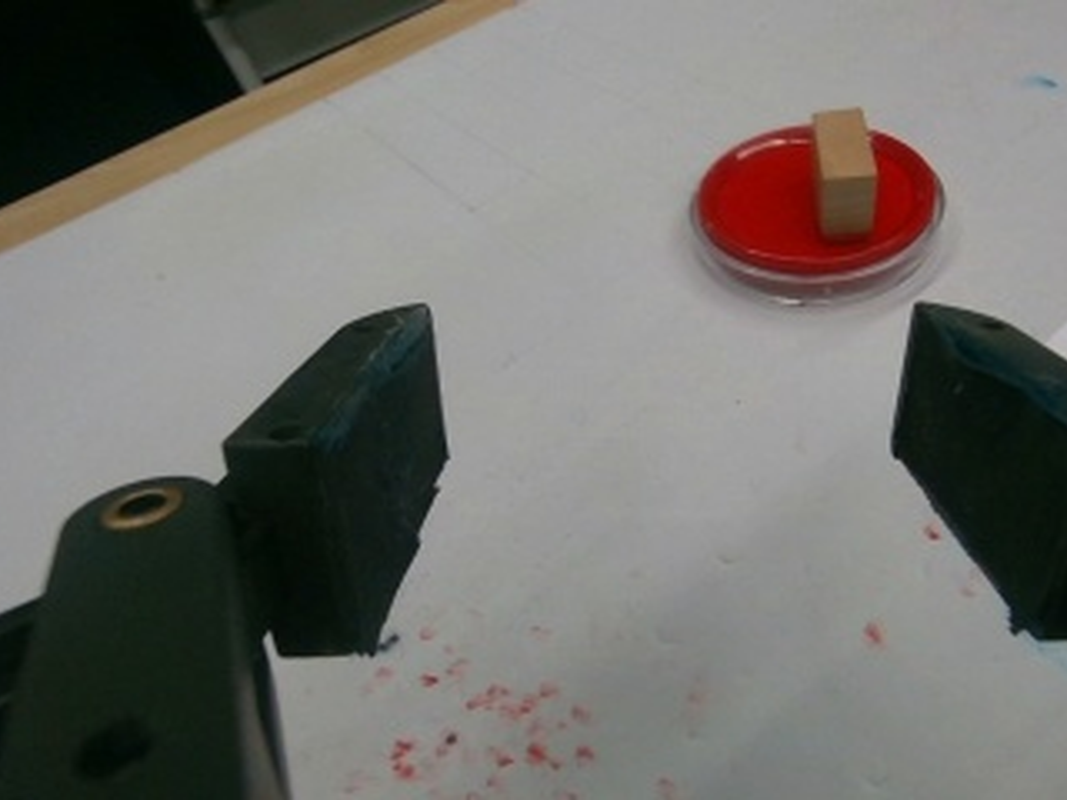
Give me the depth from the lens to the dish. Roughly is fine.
about 24 centimeters

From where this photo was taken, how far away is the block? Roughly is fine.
about 20 centimeters

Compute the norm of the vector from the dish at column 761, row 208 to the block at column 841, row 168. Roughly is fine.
about 4 centimeters

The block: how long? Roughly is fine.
about 4 centimeters

